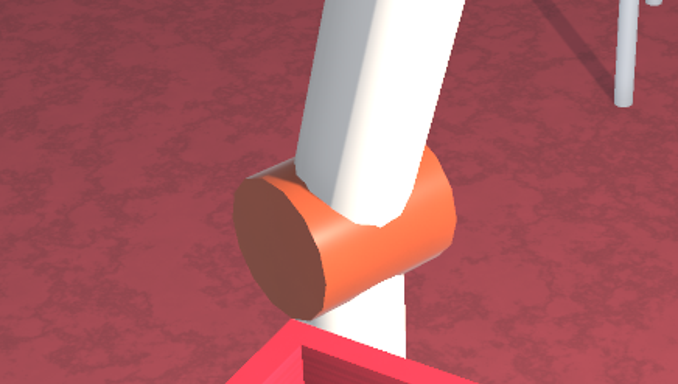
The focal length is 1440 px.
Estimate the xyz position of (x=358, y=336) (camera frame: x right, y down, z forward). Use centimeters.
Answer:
(0.8, 6.1, 61.3)

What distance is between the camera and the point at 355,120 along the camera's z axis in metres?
0.538

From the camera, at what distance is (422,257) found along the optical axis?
0.607 m

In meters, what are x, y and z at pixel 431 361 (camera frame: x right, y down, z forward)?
(0.110, 0.204, 1.756)

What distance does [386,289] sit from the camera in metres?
0.608

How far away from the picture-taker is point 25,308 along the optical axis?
6.163ft

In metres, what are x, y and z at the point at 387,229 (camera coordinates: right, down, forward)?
(0.020, 0.015, 0.585)

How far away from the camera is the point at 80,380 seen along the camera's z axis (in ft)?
5.737

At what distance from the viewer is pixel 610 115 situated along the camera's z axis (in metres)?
2.245

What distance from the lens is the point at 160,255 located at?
197.1 cm

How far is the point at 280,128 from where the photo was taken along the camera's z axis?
225.9cm

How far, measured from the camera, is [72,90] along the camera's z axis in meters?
2.402
